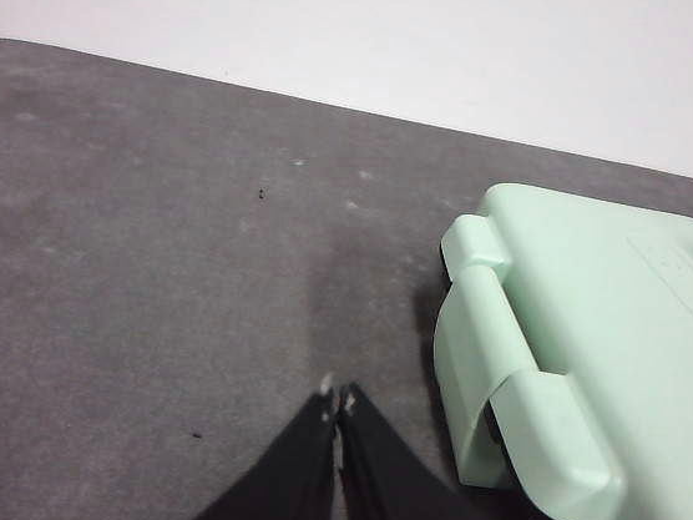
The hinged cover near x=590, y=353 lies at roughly 21.6cm from the camera.
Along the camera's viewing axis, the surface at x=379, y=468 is 8.4cm out.
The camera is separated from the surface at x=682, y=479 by 17.0cm.
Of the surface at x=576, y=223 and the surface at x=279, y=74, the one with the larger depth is the surface at x=279, y=74.
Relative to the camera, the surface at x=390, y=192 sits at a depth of 51.6cm.
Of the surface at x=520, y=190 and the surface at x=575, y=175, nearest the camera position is the surface at x=520, y=190.
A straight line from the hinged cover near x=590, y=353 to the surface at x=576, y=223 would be 12.0cm long.
